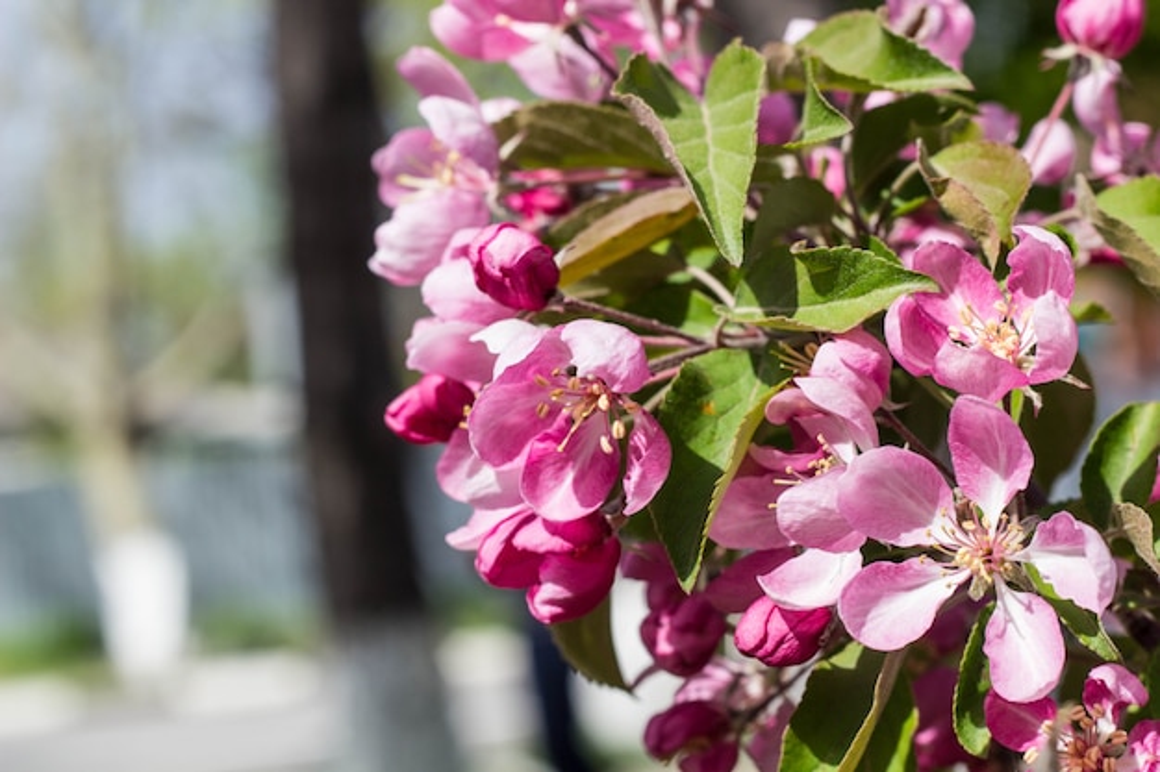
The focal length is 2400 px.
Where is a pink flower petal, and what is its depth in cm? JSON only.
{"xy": [895, 600], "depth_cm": 37.2}
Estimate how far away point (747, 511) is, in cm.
38.7
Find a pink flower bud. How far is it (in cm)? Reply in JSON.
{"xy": [781, 634], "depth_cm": 37.8}
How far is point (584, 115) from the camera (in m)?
0.426
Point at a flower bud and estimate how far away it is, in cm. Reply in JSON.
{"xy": [514, 267], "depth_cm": 38.4}
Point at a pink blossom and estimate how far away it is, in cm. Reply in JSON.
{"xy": [971, 548], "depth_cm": 37.5}
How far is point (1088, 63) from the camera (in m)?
0.467
